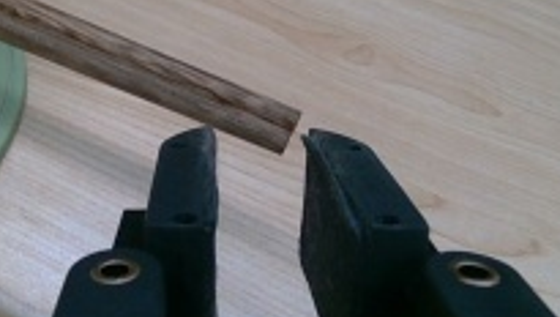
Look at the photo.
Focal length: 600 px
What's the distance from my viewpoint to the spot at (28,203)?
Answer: around 0.167m
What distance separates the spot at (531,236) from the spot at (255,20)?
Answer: around 0.130m
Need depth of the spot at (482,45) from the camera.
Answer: around 0.269m
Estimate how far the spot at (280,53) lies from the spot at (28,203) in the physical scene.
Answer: around 0.114m
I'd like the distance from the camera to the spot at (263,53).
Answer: around 0.234m
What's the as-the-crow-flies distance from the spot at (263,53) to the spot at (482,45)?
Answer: around 0.100m
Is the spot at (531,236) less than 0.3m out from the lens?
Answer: yes
